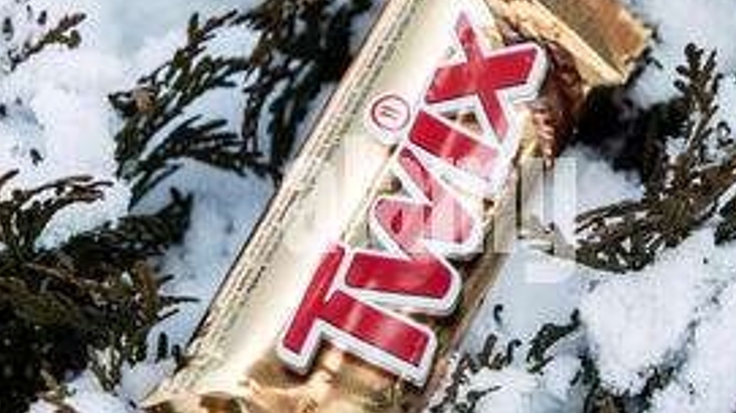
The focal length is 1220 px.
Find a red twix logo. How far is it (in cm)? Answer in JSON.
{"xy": [419, 216], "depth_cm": 26.2}
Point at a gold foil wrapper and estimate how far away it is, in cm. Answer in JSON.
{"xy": [368, 169], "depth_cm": 26.2}
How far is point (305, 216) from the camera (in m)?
0.261
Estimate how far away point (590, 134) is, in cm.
30.6
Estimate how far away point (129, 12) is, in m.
0.327
